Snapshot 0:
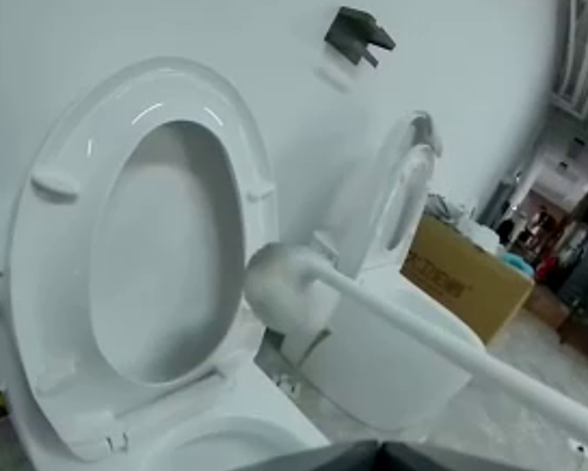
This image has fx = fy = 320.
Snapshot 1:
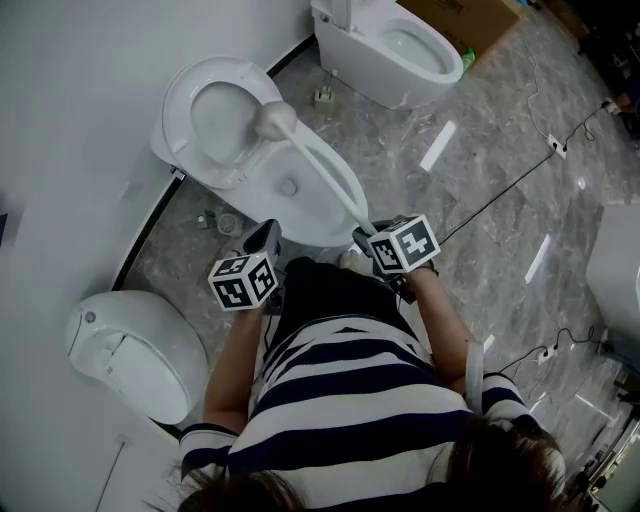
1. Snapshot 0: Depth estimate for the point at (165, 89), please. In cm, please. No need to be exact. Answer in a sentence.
I'd say 34 cm.
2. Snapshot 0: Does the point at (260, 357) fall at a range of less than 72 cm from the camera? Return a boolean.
false
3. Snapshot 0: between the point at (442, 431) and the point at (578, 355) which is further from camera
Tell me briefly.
Probably the point at (578, 355).
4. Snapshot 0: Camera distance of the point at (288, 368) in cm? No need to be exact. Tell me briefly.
About 119 cm.
